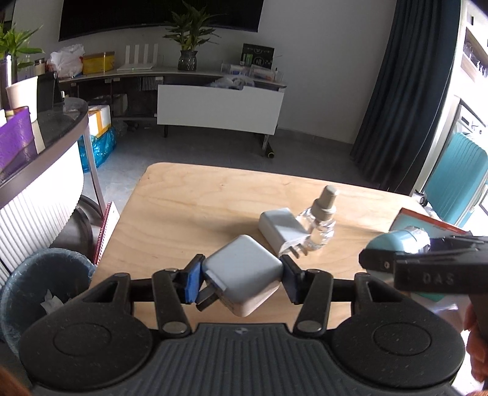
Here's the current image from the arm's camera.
Suppose scene points in front of the lens get negative z values. Which object's z is the minimum of the two, the white square charger block seen at <244, 274> or the bottle seen at <316, 219>?
a) the white square charger block
b) the bottle
b
If the bottle seen at <316, 219> and the white square charger block seen at <244, 274> were towed in a line straight toward the camera, would the bottle seen at <316, 219> be in front?
a) yes
b) no
b
